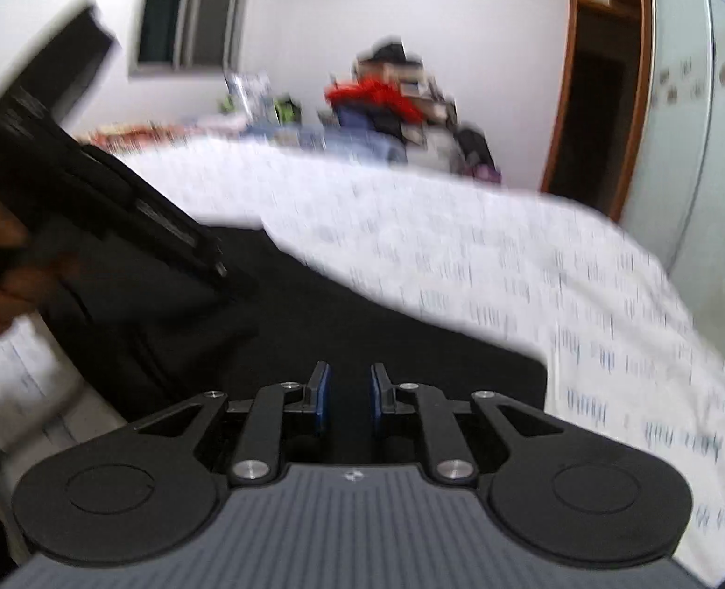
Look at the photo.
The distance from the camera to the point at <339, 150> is 130.0 cm.
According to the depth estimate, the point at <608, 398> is 19.0 cm from the camera.
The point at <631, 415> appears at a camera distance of 17.4 cm.
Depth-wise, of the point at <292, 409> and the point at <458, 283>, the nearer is the point at <292, 409>.
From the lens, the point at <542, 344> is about 24.1 cm away.
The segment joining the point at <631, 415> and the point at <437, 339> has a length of 15.6 cm.
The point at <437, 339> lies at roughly 23.1 cm from the camera.
